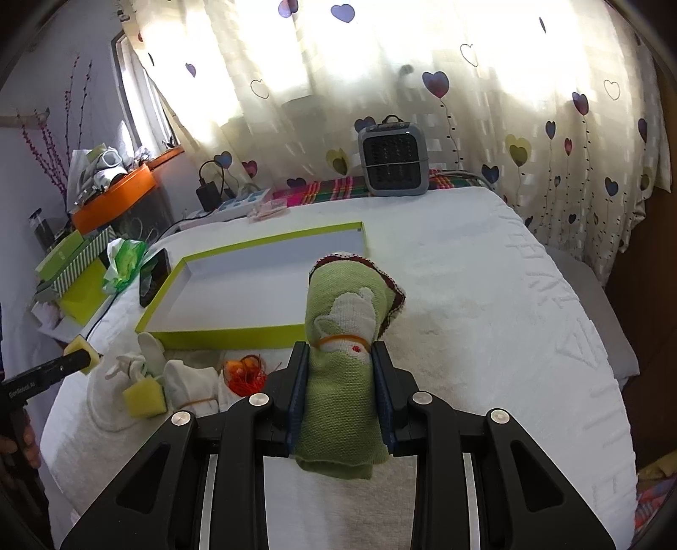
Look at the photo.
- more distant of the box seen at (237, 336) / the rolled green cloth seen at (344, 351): The box
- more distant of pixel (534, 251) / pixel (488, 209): Pixel (488, 209)
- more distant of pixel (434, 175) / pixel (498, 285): Pixel (434, 175)
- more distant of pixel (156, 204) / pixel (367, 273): Pixel (156, 204)
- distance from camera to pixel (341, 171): 570 millimetres
